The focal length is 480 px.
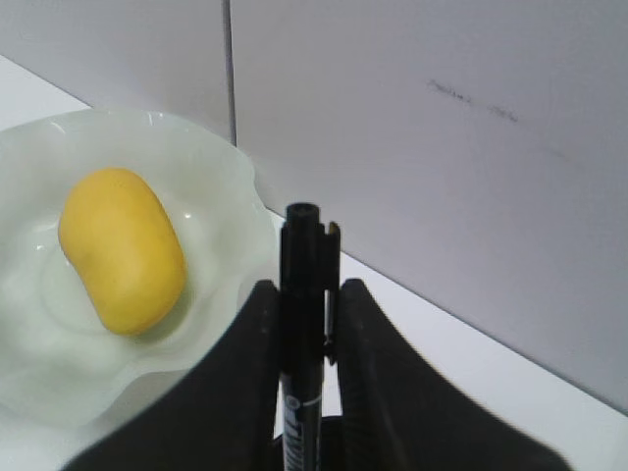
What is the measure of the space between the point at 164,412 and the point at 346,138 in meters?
0.269

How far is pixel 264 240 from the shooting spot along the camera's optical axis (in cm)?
34.9

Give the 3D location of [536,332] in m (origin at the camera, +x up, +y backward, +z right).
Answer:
(-0.079, -0.335, 0.152)

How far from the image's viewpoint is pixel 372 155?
1.041 feet

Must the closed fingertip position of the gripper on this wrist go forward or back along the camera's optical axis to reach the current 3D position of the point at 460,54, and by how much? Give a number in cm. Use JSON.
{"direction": "forward", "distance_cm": 11.9}

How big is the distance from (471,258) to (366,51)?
0.506ft

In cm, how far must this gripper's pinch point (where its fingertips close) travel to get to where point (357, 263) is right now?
28.7

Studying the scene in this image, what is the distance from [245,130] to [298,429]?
28.6 centimetres

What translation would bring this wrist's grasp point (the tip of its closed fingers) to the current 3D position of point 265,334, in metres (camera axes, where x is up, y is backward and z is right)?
(0.003, 0.030, -0.008)

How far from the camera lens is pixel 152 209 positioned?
355 millimetres

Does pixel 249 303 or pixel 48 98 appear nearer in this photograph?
pixel 249 303

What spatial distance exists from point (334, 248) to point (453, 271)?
0.255m

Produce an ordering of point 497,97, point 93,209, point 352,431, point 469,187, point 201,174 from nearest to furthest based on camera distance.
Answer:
point 352,431
point 497,97
point 469,187
point 93,209
point 201,174

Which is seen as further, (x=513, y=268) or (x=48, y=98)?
(x=48, y=98)

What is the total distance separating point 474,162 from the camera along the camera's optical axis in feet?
0.902

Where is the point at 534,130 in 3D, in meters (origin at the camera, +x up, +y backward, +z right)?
(0.044, -0.243, 0.109)

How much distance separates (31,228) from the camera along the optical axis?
0.387m

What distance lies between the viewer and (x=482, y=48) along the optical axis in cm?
23.2

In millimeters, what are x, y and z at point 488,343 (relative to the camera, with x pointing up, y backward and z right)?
(-95, -362, 129)

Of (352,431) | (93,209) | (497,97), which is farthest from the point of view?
(93,209)

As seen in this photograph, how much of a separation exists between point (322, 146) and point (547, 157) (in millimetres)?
147

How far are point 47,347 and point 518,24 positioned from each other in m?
0.346

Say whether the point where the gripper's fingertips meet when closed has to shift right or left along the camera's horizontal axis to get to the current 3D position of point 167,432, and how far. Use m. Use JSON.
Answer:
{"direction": "left", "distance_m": 0.018}

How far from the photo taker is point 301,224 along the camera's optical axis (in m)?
0.105

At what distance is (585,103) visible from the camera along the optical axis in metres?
0.221

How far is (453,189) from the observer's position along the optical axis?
29.7cm

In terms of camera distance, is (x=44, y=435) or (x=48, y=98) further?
(x=48, y=98)
